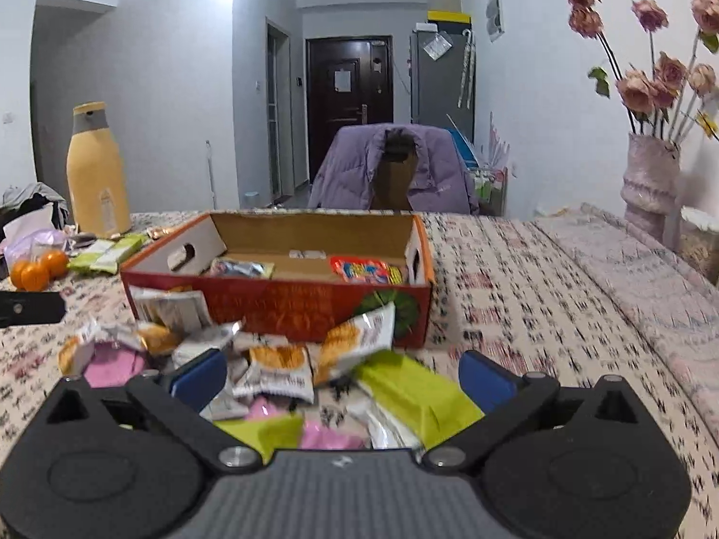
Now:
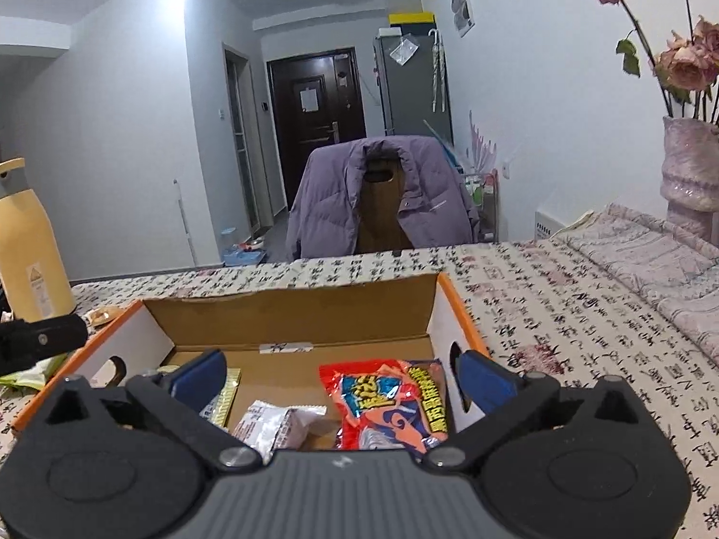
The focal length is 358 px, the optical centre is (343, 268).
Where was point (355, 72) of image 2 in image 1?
[390, 60]
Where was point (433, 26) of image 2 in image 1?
[468, 26]
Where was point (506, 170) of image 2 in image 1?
[515, 169]
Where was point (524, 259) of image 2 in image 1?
[493, 229]
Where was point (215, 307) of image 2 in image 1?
[263, 223]
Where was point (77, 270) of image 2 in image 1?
hidden
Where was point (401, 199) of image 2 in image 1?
[412, 179]
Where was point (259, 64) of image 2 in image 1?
[298, 41]
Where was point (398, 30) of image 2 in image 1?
[434, 27]
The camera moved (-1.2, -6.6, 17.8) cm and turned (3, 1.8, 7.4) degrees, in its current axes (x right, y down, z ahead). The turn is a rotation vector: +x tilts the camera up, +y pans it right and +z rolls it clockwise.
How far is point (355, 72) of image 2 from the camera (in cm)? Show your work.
Same point in image 1: (390, 60)
Lens distortion: too large to triangulate
Depth: about 418.3 cm
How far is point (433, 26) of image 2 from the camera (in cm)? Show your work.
Same point in image 1: (468, 26)
Lens distortion: too large to triangulate
Depth: about 249.4 cm
